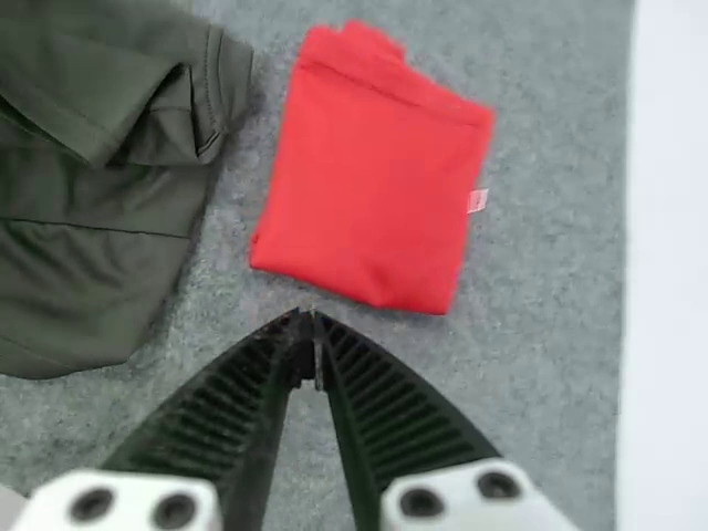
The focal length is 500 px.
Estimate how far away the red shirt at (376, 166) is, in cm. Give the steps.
True span ~ 17.6 cm
Edges: (345, 295), (404, 54)
Span in the image = sqrt((404 - 345)**2 + (295 - 54)**2) = 248 px
Depth = focal length * true span / span in the image = 500 * 17.6 / 248 = 35.5 cm
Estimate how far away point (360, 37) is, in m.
0.335
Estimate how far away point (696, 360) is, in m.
0.439
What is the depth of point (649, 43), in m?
0.518
